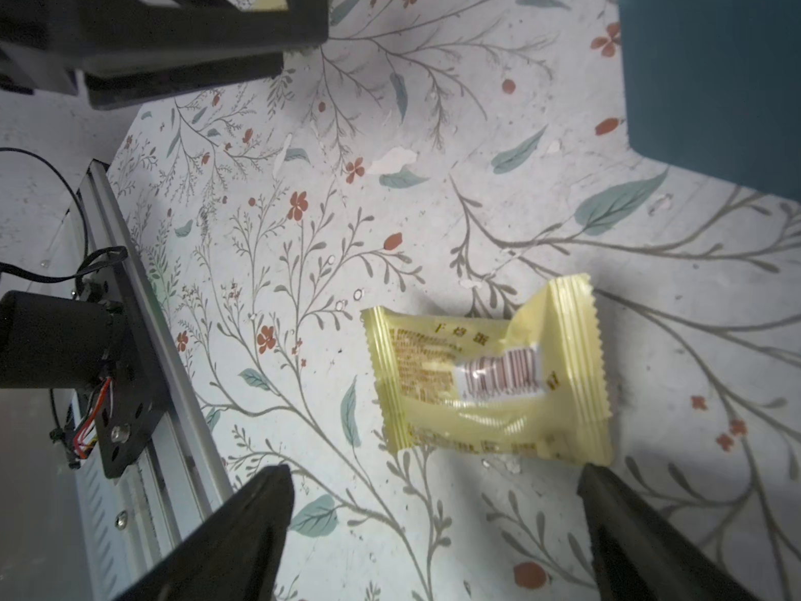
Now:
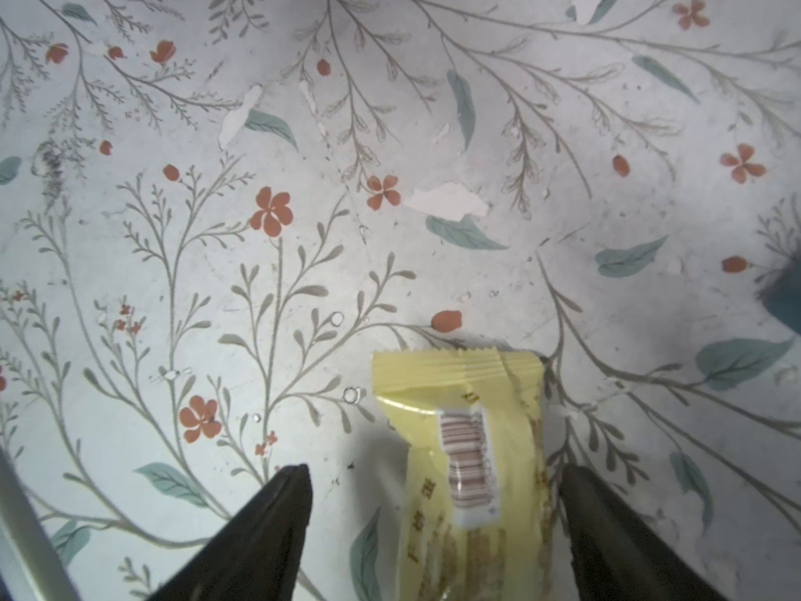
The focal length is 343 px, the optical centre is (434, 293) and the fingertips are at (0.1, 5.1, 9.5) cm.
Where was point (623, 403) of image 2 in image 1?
[515, 266]
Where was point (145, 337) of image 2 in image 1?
[241, 298]
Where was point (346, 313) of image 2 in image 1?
[336, 254]
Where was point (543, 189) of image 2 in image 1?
[453, 127]
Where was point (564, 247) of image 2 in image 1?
[468, 163]
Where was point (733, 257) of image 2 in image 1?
[605, 120]
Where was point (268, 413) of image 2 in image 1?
[298, 327]
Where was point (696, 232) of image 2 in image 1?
[571, 112]
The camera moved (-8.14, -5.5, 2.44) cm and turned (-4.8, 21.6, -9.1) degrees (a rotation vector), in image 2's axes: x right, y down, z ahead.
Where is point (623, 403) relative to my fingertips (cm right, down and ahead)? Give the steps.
Match in image 1: (515, 266)
Lens distortion: small
With the camera's turn undone = (515, 266) rotated by (4.8, -21.6, 9.1) degrees = (390, 240)
Disparity in x = 390 - 623 = -233 px
Pixels from centre = 390 - 434 = -44 px
Depth = (focal length * move right - pixels from centre * move ahead) / disparity = (343 * (-8.14) - (-44) * 2.44) / (-233) = (-2792.02 - (-107.36)) / (-233) = -2684.66 / (-233) = 11.5 cm
Right of the camera ≈ 6.4 cm
Down from the camera ≈ 3.5 cm
Offset = (right, down, depth) - fingertips = (6.4, 3.5, 11.5) - (0.1, 5.1, 9.5) = (6.3, -1.6, 2.0) cm
Between the fingers? no
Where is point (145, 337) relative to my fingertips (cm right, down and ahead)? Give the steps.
Match in image 1: (241, 298)
Lens distortion: small
With the camera's turn undone = (241, 298) rotated by (4.8, -21.6, 9.1) degrees = (14, 210)
Disparity in x = 14 - 145 = -131 px
Pixels from centre = 14 - 434 = -420 px
Depth = (focal length * move right - pixels from centre * move ahead) / disparity = (343 * (-8.14) - (-420) * 2.44) / (-131) = (-2792.02 - (-1024.8)) / (-131) = -1767.22 / (-131) = 13.5 cm
Right of the camera = (x - centre x) * depth / focal length = (145 - 434) * 13.5 / 343 = -11.4 cm
Down from the camera = (y - centre y) * depth / focal length = (337 - 293) * 13.5 / 343 = 1.7 cm
Offset = (right, down, depth) - fingertips = (-11.4, 1.7, 13.5) - (0.1, 5.1, 9.5) = (-11.5, -3.4, 4.0) cm
Between the fingers? no
